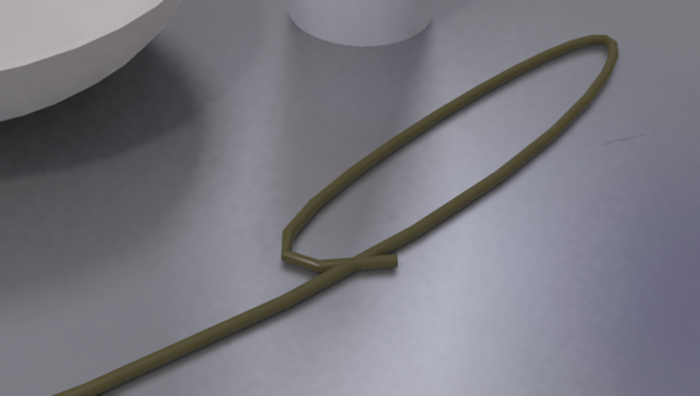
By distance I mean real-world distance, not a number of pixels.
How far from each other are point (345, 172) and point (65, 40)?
12.9cm

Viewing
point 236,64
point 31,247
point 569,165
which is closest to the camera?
point 31,247

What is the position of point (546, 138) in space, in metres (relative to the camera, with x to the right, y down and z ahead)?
(0.066, -0.020, 0.302)

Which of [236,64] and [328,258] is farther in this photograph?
[236,64]

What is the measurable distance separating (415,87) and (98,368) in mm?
157

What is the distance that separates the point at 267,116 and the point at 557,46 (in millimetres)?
117

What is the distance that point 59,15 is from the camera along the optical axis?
35.1 cm

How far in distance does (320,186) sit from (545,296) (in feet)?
0.260

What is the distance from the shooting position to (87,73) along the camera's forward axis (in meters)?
0.275

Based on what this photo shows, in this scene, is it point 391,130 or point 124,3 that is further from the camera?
point 124,3

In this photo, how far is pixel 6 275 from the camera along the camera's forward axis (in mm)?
254

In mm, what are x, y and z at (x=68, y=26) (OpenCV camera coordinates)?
(-109, -66, 345)

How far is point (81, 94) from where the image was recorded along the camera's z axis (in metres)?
0.319

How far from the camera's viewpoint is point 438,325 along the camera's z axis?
0.802ft

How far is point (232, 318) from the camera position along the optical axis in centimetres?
23.9

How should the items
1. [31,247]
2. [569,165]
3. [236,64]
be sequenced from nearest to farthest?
[31,247] < [569,165] < [236,64]

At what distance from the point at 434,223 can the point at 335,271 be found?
3.7 cm

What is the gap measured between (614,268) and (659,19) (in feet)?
0.498

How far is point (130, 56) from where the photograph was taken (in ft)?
0.952

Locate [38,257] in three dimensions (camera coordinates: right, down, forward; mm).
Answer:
(-90, 17, 259)

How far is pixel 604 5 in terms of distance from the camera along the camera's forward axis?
377 mm

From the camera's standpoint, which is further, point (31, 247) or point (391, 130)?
point (391, 130)

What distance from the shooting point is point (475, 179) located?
29.1 cm
